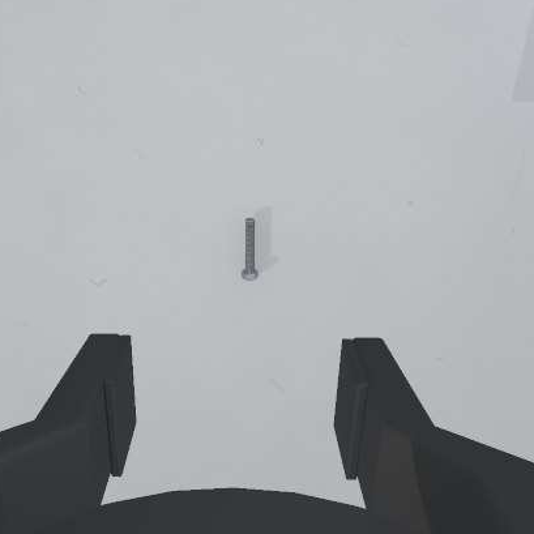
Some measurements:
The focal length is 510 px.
Q1. In the gripper's own coordinates, how far up or down is the spot at 496,409 from its approach axis? A rough figure will do.
A1. Looks like 6 cm down.

Q2. The bolt: how far in front of the fingers, along the direction the hand points? A rough figure will do.
A2. Approximately 6 cm.

Q3. What's the horizontal offset of the spot at 496,409 from the tool tip in this view? A rough figure will do.
A3. About 9 cm to the right, I think.

Q4. Would the gripper still be short of the spot at 496,409 after advancing 4 cm in the direction it points? Answer yes or no.
A4. Yes.

